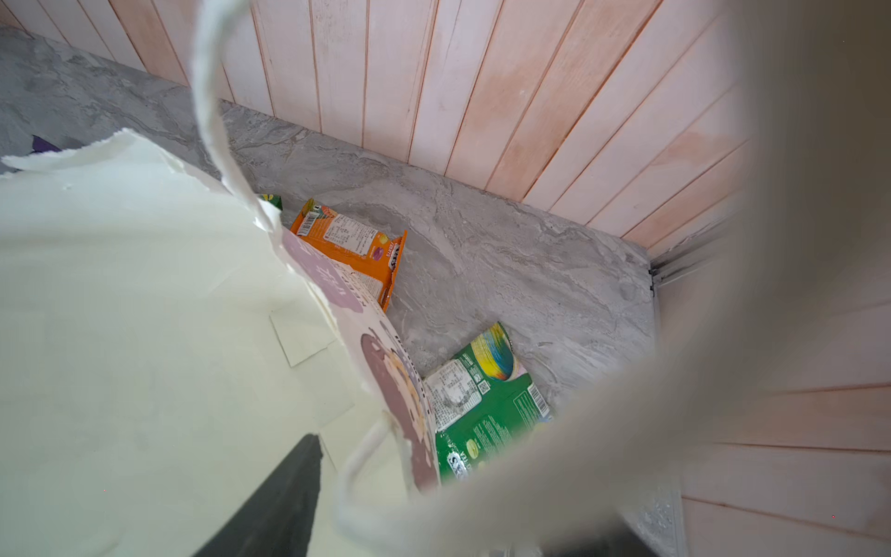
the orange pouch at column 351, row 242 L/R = left
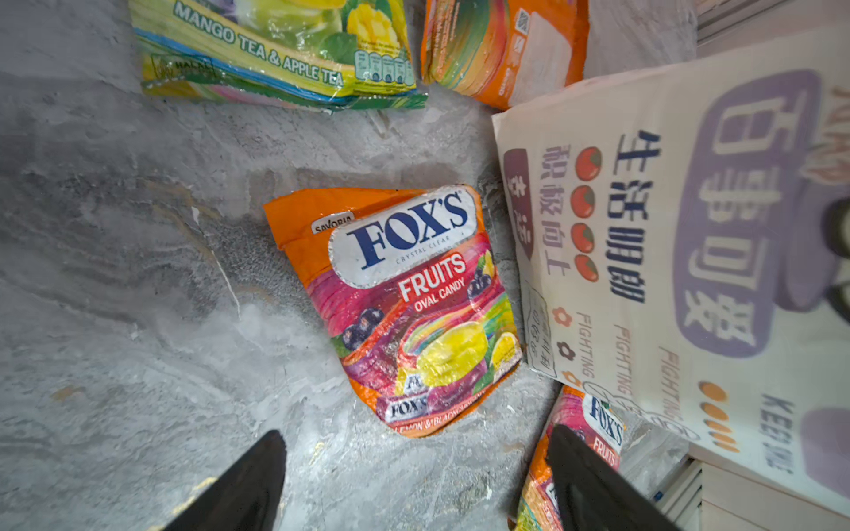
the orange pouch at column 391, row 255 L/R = left
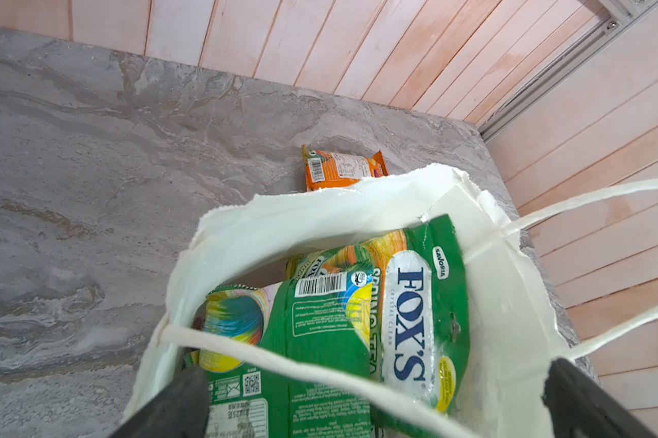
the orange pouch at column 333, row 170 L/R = left
